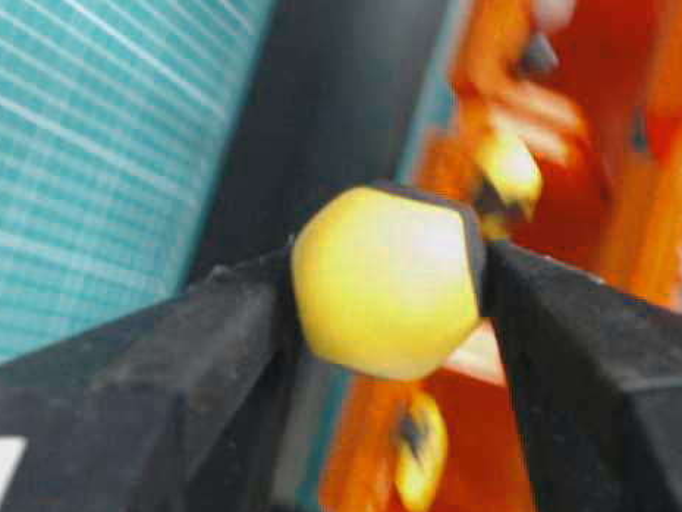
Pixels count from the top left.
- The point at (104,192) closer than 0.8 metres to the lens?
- Yes.
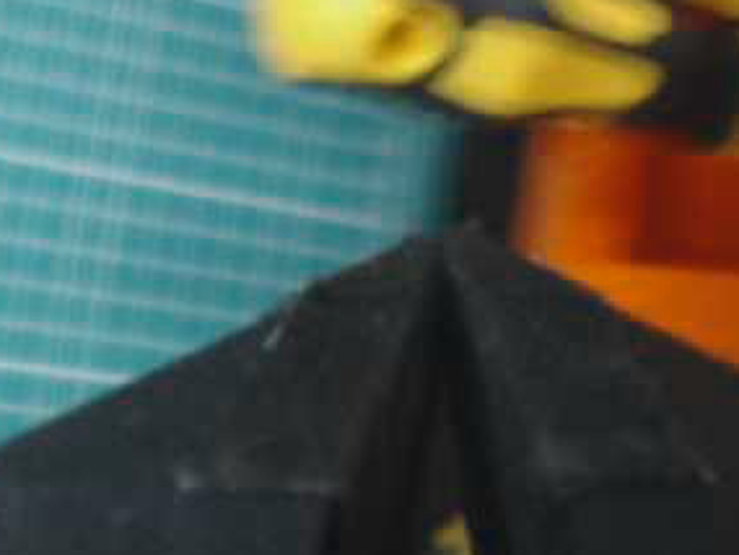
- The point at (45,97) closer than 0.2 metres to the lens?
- No.
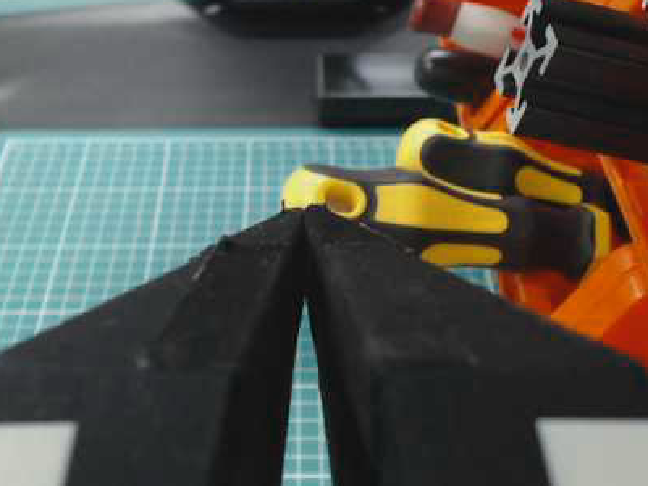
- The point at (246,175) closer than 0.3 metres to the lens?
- No.
